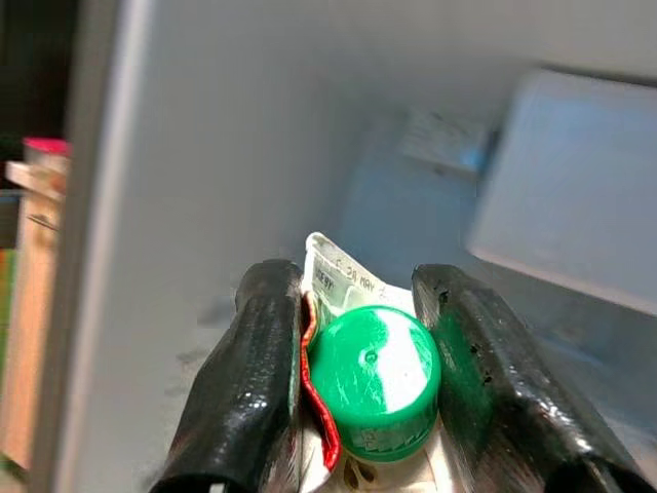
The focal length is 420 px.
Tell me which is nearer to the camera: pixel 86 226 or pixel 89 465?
pixel 86 226

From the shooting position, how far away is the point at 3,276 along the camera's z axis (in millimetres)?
868

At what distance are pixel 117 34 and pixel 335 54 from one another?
179 millimetres

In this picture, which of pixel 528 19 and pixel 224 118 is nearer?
pixel 528 19

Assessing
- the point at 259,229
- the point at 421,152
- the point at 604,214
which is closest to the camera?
the point at 604,214

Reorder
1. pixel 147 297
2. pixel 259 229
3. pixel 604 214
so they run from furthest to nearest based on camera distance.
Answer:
1. pixel 259 229
2. pixel 147 297
3. pixel 604 214

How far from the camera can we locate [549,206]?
0.20m

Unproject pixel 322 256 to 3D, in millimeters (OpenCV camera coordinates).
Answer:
(-1, 4, 101)

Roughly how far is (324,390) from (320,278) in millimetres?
29

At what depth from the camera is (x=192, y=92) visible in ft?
0.74

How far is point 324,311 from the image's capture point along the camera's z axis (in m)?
0.09

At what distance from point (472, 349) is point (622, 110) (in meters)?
0.18

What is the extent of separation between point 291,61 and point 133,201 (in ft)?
0.51

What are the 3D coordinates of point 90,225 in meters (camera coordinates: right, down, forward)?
(-0.115, -0.008, 0.199)

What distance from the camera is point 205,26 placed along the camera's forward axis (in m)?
0.22

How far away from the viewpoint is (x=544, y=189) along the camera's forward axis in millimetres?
205

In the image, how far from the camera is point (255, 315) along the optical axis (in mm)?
72

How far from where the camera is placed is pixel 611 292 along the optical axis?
200 millimetres

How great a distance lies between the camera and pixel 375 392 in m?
0.07

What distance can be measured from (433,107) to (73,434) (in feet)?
1.20

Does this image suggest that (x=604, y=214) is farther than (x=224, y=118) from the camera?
No

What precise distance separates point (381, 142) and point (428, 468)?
0.40 meters

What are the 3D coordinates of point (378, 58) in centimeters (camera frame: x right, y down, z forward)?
(3.8, -13.8, 31.0)
